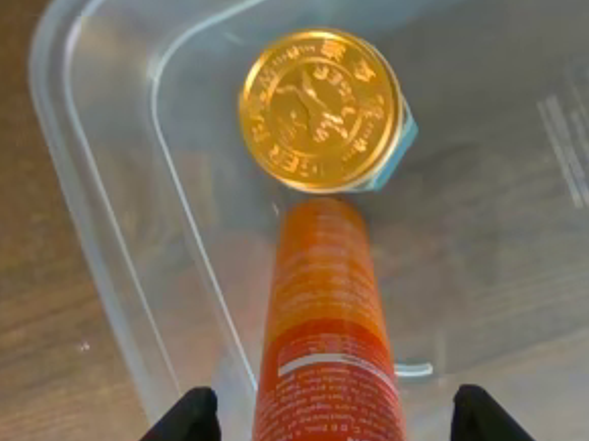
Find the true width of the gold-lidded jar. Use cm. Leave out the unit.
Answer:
4.0
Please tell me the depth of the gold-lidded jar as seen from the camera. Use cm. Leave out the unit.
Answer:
15.7
